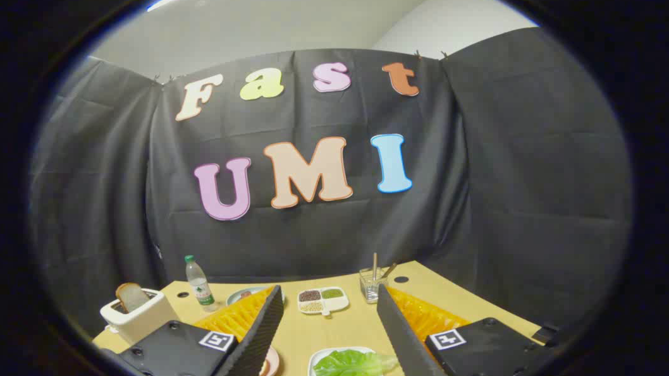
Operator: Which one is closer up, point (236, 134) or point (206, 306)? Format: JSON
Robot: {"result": "point (206, 306)"}
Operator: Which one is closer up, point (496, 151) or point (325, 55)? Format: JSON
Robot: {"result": "point (496, 151)"}
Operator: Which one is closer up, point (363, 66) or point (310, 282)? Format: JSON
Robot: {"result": "point (310, 282)"}
